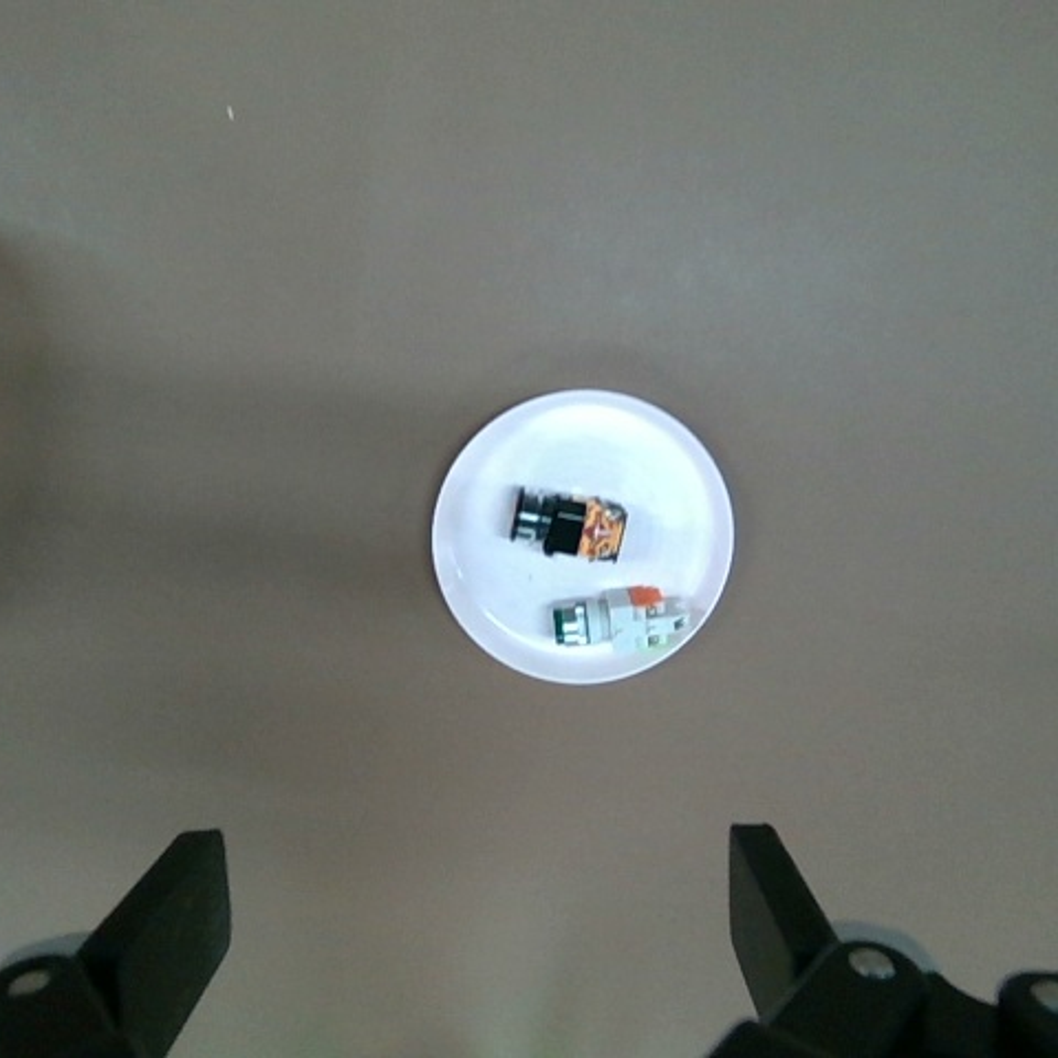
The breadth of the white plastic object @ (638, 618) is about 3.8 cm.
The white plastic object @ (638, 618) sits 51.9 cm from the camera.
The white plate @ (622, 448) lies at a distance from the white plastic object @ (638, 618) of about 10.4 cm.
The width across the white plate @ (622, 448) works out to 18.6 cm.
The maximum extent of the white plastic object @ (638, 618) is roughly 8.4 cm.
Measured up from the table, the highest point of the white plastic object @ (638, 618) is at 3.3 cm.
